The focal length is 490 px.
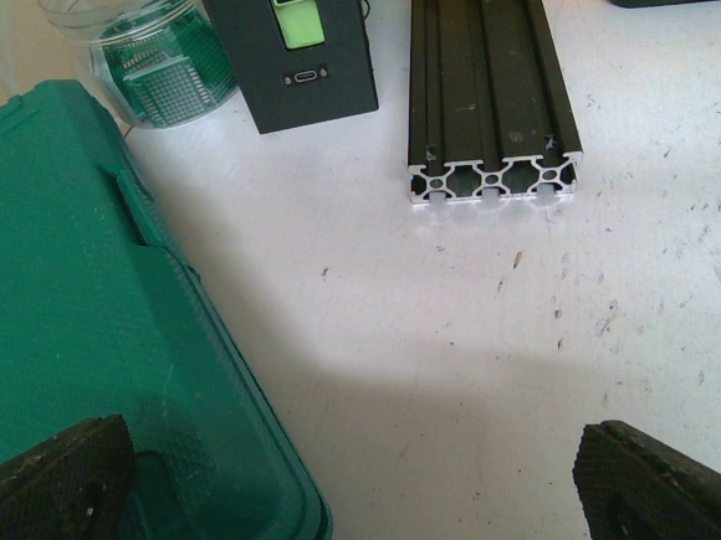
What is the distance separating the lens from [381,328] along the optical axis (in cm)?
16.1

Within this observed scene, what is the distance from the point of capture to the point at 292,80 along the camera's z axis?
20.8cm

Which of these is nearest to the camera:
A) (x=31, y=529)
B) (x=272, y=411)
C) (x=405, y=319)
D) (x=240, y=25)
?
(x=31, y=529)

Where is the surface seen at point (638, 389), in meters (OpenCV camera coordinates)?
(0.078, 0.033, 0.135)

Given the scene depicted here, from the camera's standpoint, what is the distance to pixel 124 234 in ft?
0.46

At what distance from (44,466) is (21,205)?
0.12 meters

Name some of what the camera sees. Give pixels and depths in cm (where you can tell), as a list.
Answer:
- green case (62,324): 12.6 cm
- clear jar (137,50)

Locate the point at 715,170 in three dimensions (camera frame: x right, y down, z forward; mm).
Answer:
(126, -35, 172)

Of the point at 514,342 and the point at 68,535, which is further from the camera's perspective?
the point at 514,342

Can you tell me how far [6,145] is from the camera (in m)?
0.18

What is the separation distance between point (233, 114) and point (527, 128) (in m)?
0.15

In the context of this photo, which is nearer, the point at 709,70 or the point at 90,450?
the point at 90,450

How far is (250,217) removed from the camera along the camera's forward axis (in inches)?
7.92

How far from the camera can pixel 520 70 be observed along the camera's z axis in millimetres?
195

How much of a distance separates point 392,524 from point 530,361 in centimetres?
6.1

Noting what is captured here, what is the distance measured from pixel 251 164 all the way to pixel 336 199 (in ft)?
0.16

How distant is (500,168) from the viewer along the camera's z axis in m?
0.17

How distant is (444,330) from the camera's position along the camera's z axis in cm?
15.6
